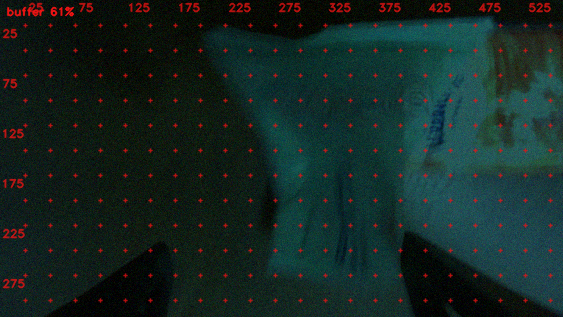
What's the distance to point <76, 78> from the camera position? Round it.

13 cm

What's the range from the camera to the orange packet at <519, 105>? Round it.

10 cm

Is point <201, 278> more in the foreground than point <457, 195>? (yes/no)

No

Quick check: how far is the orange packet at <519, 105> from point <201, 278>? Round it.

19 cm

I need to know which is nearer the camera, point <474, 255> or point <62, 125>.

Point <62, 125>

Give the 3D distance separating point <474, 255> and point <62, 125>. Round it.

24 cm

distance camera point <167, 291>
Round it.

9 cm

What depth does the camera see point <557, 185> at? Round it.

15 cm

